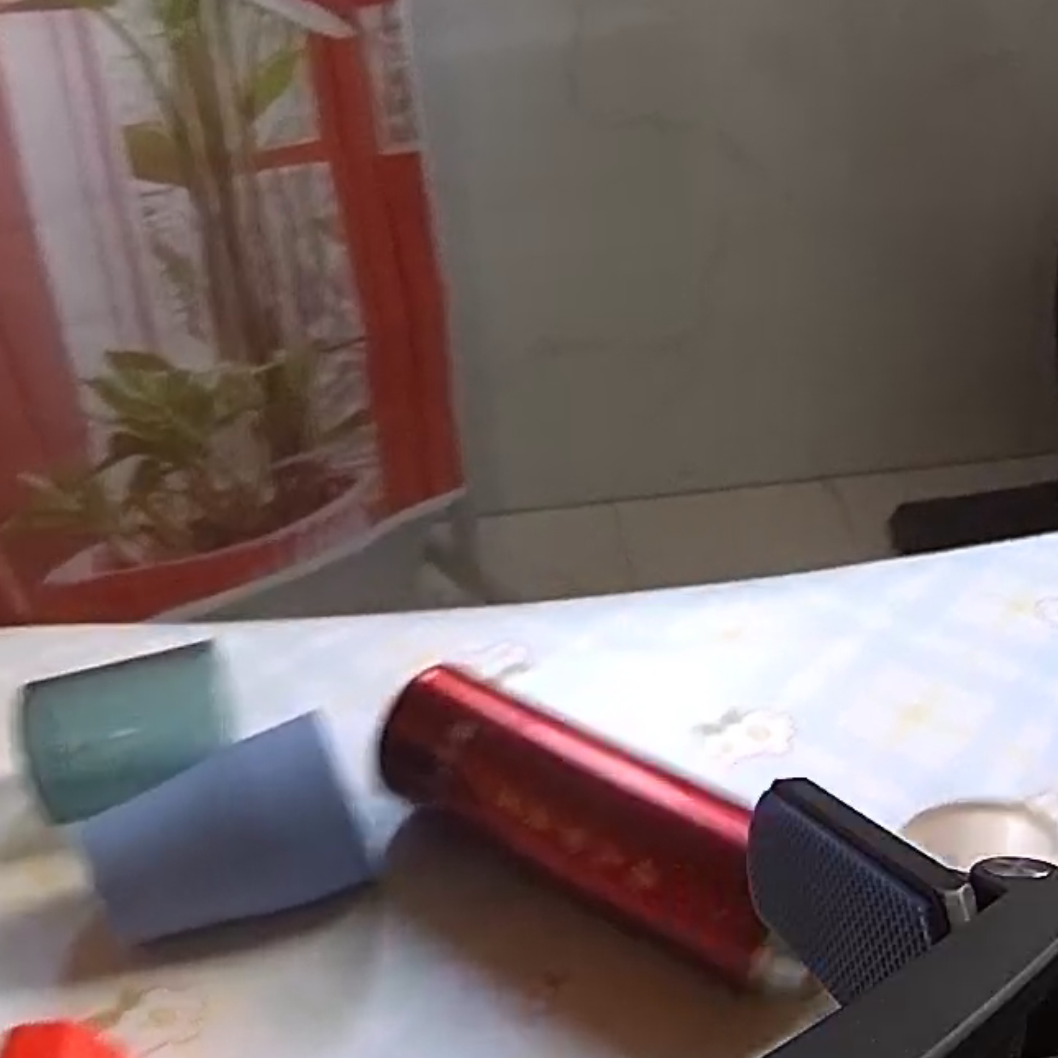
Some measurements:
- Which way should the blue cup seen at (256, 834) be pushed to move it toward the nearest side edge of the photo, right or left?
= left
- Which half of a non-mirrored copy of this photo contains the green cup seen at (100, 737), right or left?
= left
